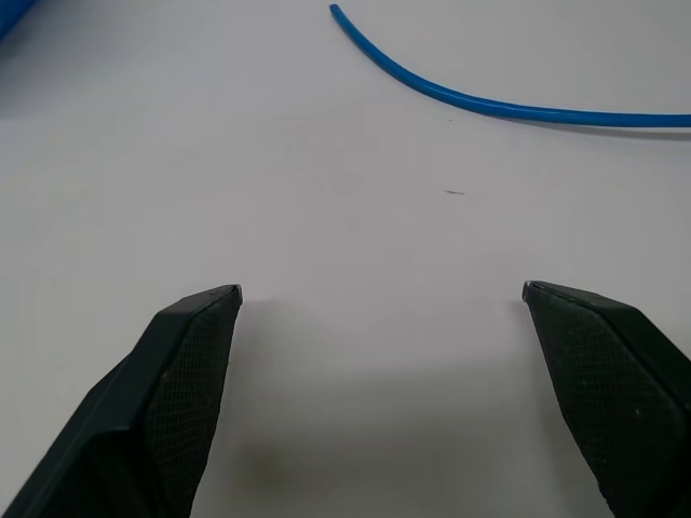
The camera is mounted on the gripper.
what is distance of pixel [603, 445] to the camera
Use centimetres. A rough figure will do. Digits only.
7

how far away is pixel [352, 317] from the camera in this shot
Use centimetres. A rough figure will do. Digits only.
11

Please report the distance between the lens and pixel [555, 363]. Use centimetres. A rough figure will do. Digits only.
9

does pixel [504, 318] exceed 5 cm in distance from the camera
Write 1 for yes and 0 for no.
1

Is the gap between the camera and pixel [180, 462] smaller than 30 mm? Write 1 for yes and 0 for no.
0

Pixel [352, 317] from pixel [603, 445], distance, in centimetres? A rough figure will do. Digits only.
6

